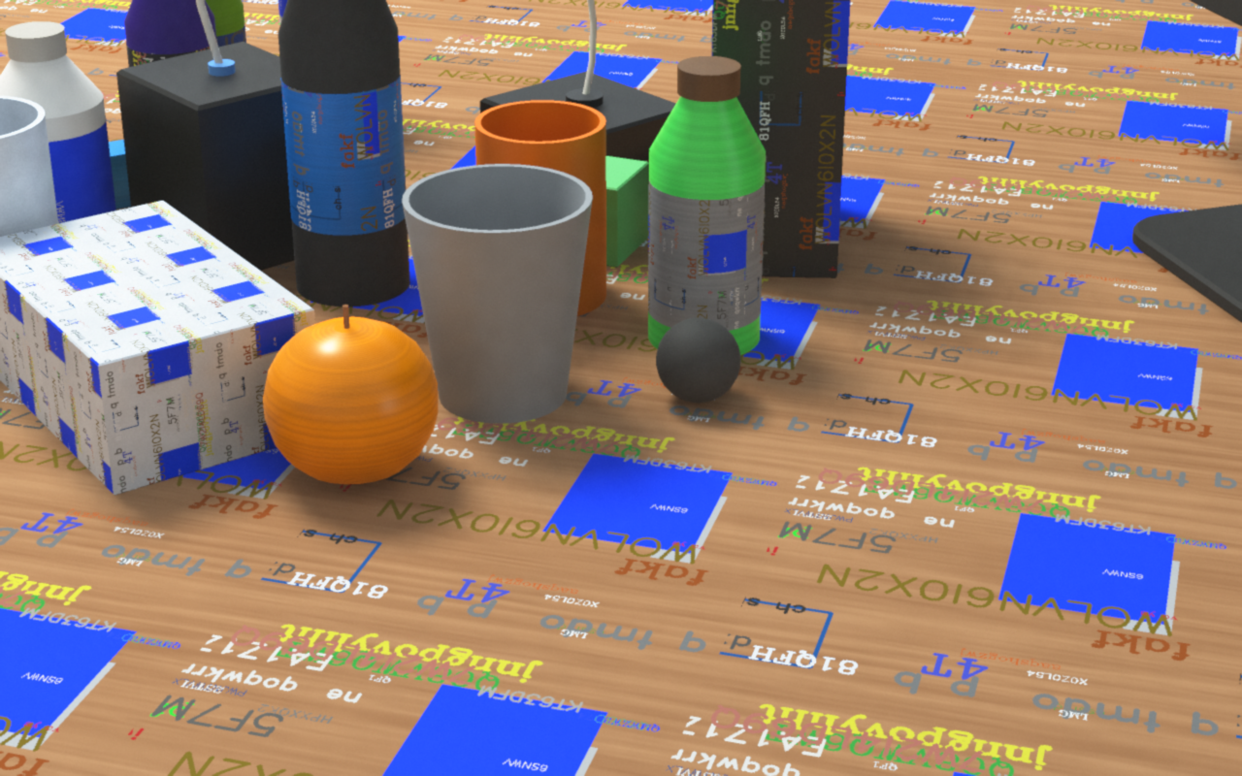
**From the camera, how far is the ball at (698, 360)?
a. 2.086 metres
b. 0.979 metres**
b

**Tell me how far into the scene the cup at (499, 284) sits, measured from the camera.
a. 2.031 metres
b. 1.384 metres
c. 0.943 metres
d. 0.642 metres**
c

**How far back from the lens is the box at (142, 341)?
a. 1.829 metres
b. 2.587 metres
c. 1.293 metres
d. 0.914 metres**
d

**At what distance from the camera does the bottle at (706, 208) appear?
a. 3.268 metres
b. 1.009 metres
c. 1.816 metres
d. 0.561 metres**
b

